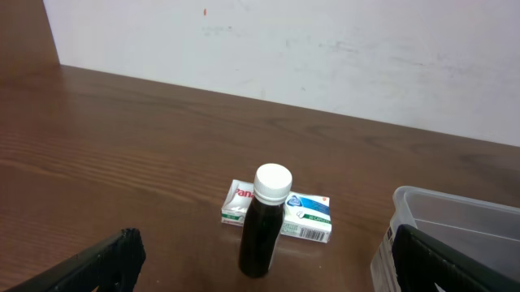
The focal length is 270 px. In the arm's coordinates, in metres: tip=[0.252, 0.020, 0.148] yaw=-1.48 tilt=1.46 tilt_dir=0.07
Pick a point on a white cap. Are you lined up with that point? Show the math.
White cap: at (273, 178)
Spot straight below the gripper: below the picture
Gap right in the picture ≈ 0.019 m
Gap up in the picture ≈ 0.101 m
Picture right, in the arm's axes = (cos(yaw), sin(yaw)) = (cos(-1.48), sin(-1.48)) = (0.091, -0.996)
Picture up, in the arm's axes = (-sin(yaw), cos(yaw)) = (0.996, 0.091)
Move = gap right * picture right + gap up * picture up = 0.019 * (0.091, -0.996) + 0.101 * (0.996, 0.091) = (0.102, -0.010) m
Goal = tip + move = (0.252, 0.020) + (0.102, -0.010) = (0.354, 0.010) m
Distance to move = sqrt(0.102^2 + (-0.010)^2) = 0.102 m
Lined up (within 0.02 m)? 0.102 >= 0.02, so no
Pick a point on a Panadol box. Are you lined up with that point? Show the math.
Panadol box: at (307, 223)
Spot straight below the gripper: below the picture
Gap right in the picture ≈ 0.072 m
Gap up in the picture ≈ 0.131 m
Picture right, in the arm's axes = (cos(yaw), sin(yaw)) = (cos(-1.48), sin(-1.48)) = (0.091, -0.996)
Picture up, in the arm's axes = (-sin(yaw), cos(yaw)) = (0.996, 0.091)
Move = gap right * picture right + gap up * picture up = 0.072 * (0.091, -0.996) + 0.131 * (0.996, 0.091) = (0.137, -0.060) m
Goal = tip + move = (0.252, 0.020) + (0.137, -0.060) = (0.389, -0.040) m
Distance to move = sqrt(0.137^2 + (-0.060)^2) = 0.150 m
Lined up (within 0.02 m)? 0.150 >= 0.02, so no
